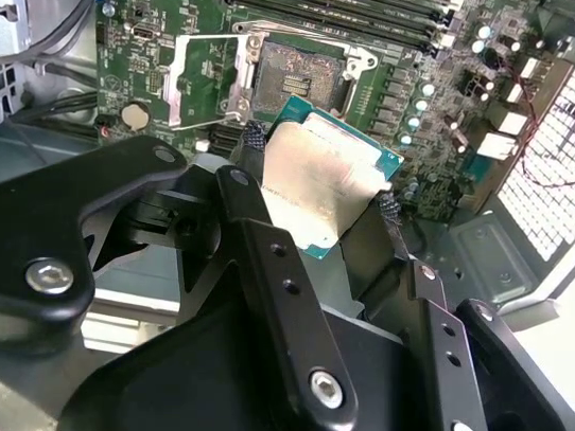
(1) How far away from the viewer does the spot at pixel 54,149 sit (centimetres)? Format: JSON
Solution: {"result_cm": 33}
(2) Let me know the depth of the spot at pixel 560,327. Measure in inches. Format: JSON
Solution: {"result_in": 9}
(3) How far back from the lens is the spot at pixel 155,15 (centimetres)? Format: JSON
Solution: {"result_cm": 28}
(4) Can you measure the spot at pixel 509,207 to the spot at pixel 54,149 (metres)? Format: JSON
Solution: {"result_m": 0.35}
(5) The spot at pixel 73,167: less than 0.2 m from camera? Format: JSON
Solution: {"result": true}
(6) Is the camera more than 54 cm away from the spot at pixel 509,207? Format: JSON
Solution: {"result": false}
